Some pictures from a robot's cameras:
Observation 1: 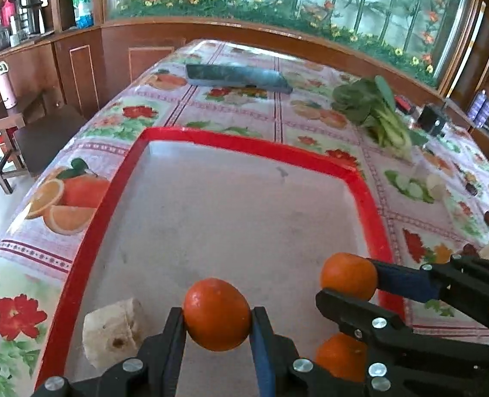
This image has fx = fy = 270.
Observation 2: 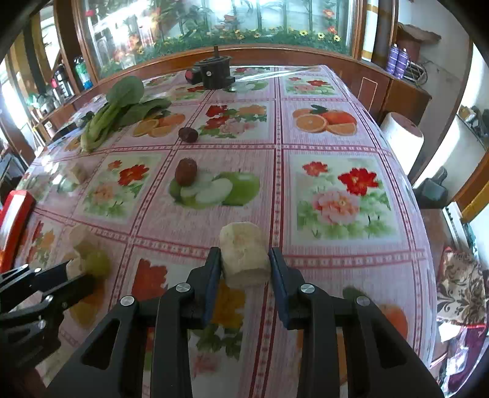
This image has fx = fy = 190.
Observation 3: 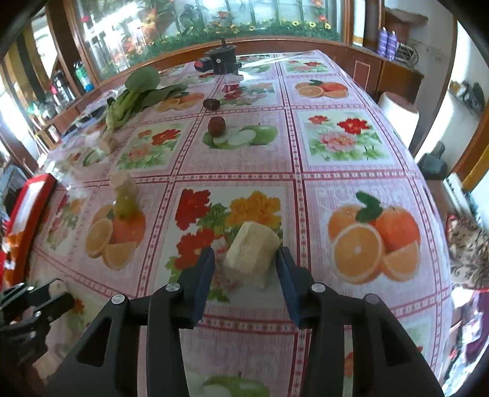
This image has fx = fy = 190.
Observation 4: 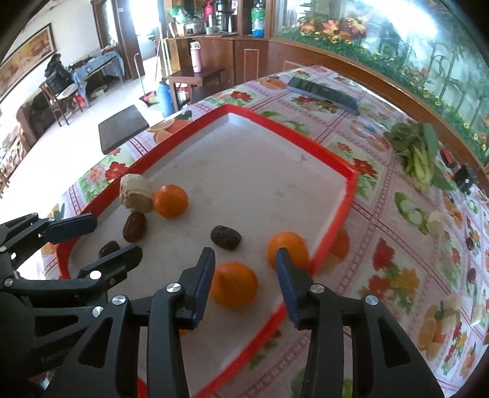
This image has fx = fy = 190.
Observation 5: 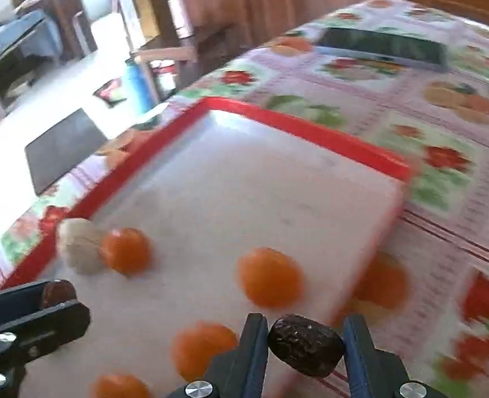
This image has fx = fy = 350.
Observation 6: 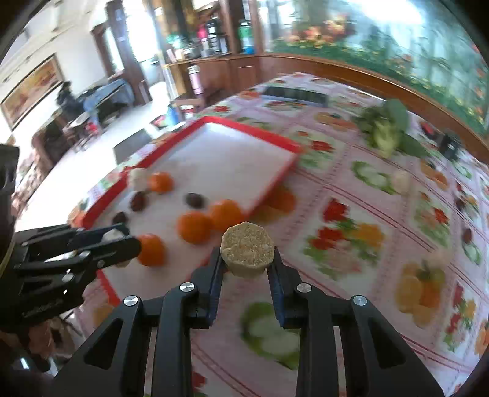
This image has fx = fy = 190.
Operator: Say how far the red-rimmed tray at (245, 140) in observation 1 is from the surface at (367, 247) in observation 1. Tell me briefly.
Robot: Just about 137 mm.
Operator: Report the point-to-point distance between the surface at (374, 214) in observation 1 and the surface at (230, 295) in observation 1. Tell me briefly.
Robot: Estimated: 152 mm.
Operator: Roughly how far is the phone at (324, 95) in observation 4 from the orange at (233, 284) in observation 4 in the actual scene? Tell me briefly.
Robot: Around 392 mm, point to point.
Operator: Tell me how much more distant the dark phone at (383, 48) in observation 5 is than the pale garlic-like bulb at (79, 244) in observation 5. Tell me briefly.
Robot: Looks like 161 mm.
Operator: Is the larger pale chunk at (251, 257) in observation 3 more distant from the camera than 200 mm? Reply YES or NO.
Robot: NO
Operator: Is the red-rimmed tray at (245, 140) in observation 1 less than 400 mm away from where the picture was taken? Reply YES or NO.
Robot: YES
